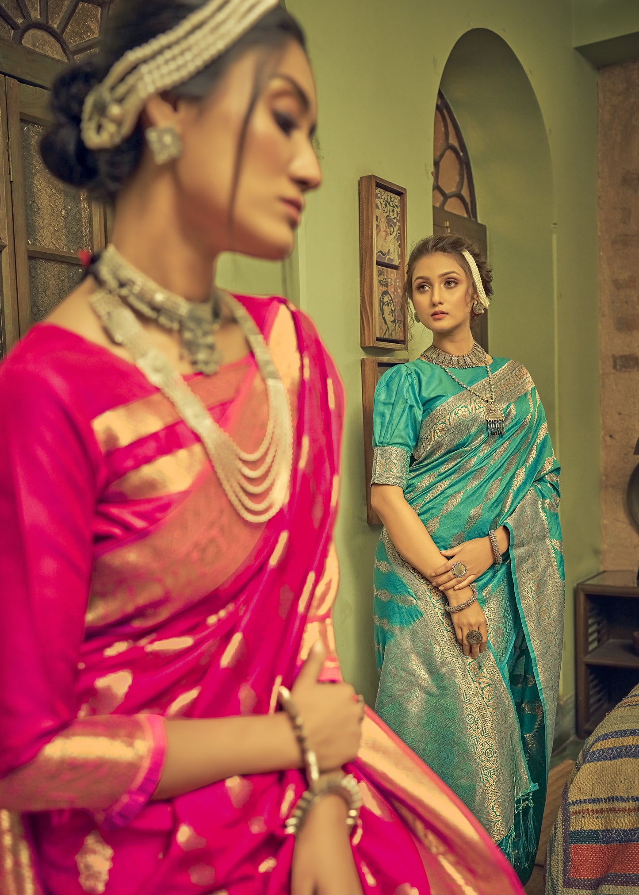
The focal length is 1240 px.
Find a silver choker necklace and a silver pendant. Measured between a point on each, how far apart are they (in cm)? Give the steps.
Silver choker necklace: pixel (166, 308), depth: about 104.8 cm
Silver pendant: pixel (201, 339), depth: about 106.4 cm
Offset in the image plane: about 3.8 cm
Depth offset = 106.4 - 104.8 = 1.6 cm
Straight-line distance = sqrt(offset in the image plane^2 + depth offset^2) = sqrt(3.8^2 + 1.6^2) = 4.1 cm
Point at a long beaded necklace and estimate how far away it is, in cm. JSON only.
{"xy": [193, 407], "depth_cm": 104.2}
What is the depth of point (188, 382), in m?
1.056
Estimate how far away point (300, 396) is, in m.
1.165
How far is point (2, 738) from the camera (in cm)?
95.6
